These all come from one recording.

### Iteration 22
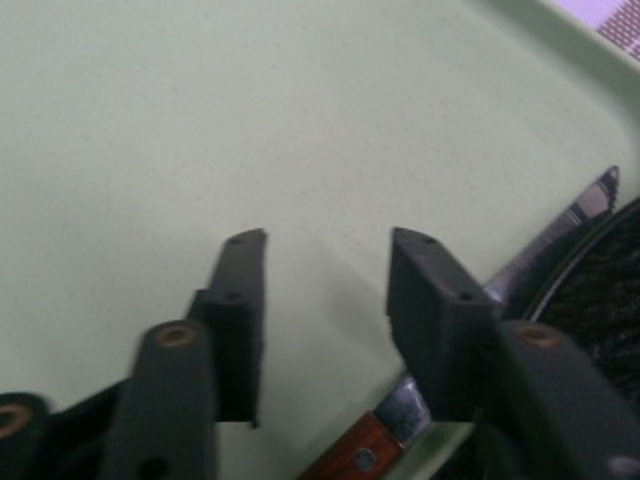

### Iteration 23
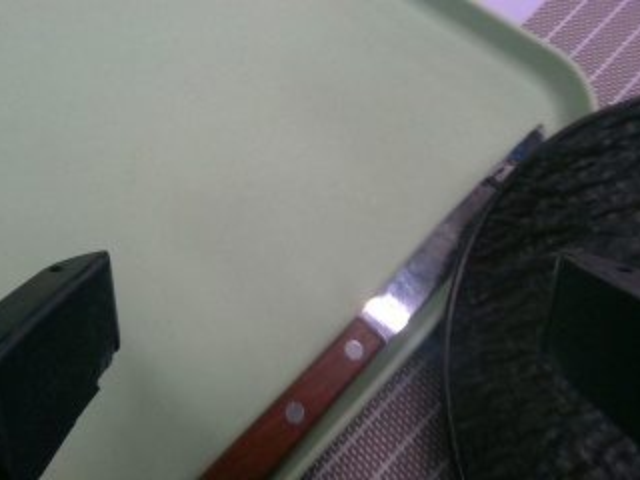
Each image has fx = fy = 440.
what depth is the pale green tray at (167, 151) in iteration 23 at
17.9 cm.
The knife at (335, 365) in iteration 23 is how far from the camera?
14.1 cm.
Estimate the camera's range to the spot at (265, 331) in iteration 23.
15.5 cm.
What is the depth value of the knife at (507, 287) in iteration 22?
13.5 cm.
